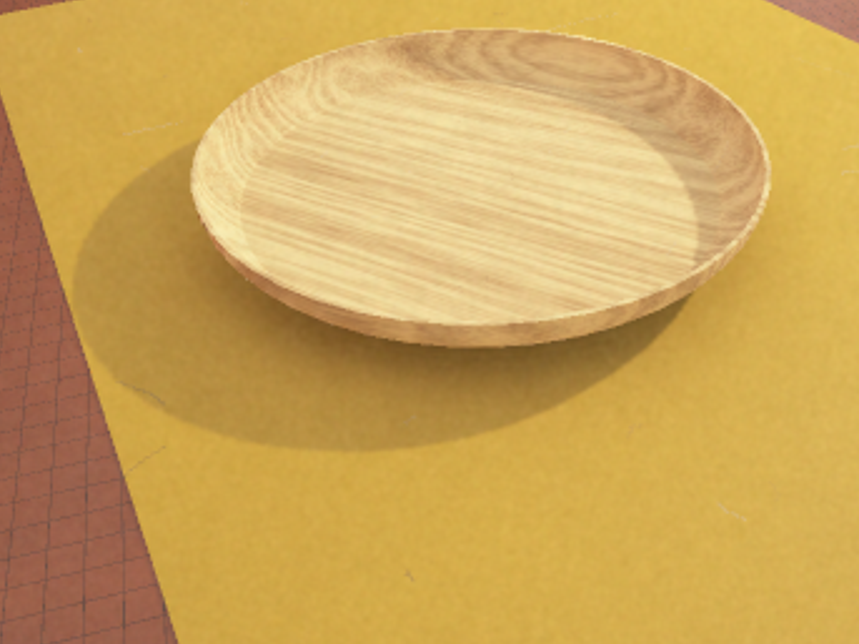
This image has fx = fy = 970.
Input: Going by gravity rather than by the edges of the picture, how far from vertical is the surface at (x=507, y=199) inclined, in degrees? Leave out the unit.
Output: 90
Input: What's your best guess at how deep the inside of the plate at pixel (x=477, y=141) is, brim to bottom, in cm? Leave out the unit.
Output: 1.7
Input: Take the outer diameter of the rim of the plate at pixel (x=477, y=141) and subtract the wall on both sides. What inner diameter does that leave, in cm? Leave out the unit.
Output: 18.2
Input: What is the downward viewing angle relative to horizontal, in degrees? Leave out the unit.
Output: 40
